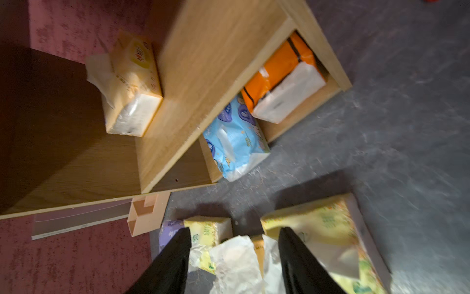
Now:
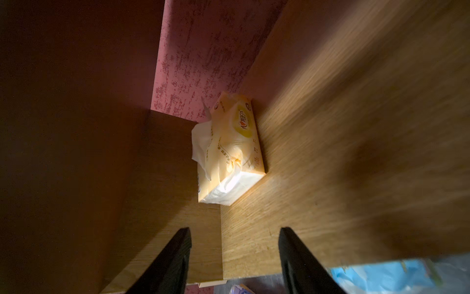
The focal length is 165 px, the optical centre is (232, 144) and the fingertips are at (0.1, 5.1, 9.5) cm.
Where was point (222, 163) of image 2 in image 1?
[122, 91]
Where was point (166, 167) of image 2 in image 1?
[66, 109]
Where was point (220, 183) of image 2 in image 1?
[123, 108]
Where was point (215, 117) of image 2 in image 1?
[114, 54]
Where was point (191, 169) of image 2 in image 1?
[98, 112]
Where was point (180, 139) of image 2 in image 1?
[80, 84]
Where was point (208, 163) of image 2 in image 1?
[110, 92]
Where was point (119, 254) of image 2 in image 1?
[20, 184]
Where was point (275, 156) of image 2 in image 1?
[168, 81]
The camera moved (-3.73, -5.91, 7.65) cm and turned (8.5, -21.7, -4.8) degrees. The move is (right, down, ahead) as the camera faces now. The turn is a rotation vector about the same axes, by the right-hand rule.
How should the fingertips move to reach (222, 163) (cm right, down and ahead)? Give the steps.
Same point in image 1: (122, 91)
Lens distortion: small, but non-square pixels can throw off triangulation
Estimated depth ≈ 18.7 cm
Right of the camera = (x - centre x) · depth / focal length = (222 - 232) · 18.7 / 165 = -1.1 cm
Down from the camera = (y - centre y) · depth / focal length = (163 - 144) · 18.7 / 165 = 2.2 cm
Offset = (right, down, depth) - fingertips = (-1.1, 2.2, 18.7) - (0.1, 5.1, 9.5) = (-1.2, -2.9, 9.2) cm
Between the fingers? no
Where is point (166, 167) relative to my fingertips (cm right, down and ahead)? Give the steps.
Same point in image 1: (66, 109)
Lens distortion: small, but non-square pixels can throw off triangulation
Estimated depth ≈ 27.6 cm
Right of the camera ≈ -10.9 cm
Down from the camera ≈ 3.6 cm
Offset = (right, down, depth) - fingertips = (-10.9, 3.6, 27.6) - (0.1, 5.1, 9.5) = (-11.0, -1.5, 18.1) cm
Between the fingers? no
